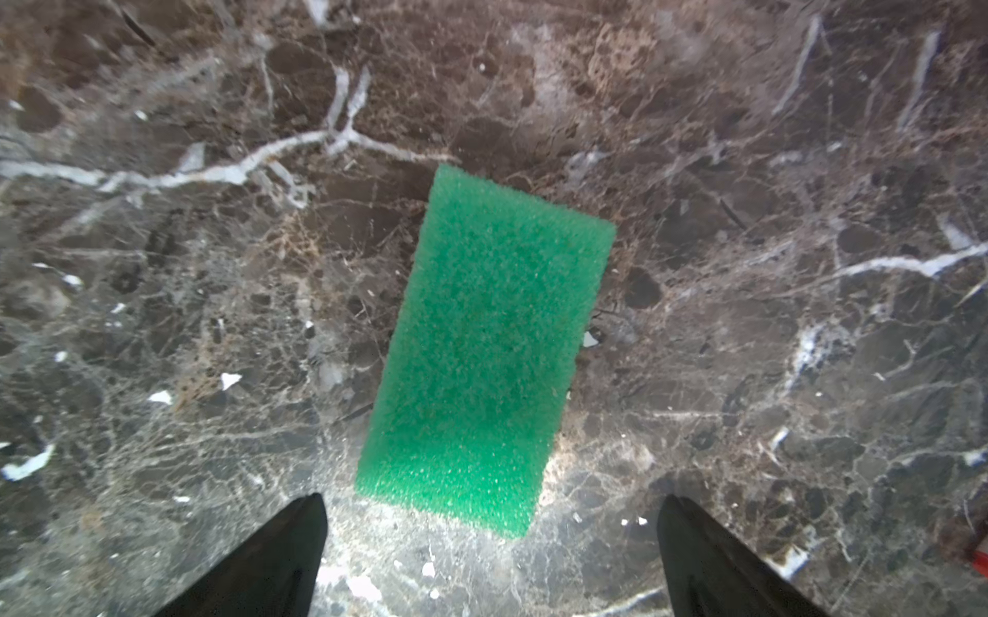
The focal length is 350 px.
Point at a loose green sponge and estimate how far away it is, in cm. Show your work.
Pixel: (487, 347)
Endpoints: (395, 328), (571, 378)
Size in pixels = √((571 - 395)² + (378 - 328)²) = 183 px
Real size ≈ 6.2 cm
Distance from the camera = focal length × real size / size in pixels = 350 × 6.2 / 183 = 11.9 cm
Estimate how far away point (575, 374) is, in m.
0.149
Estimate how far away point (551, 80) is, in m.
0.143
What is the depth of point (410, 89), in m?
0.141
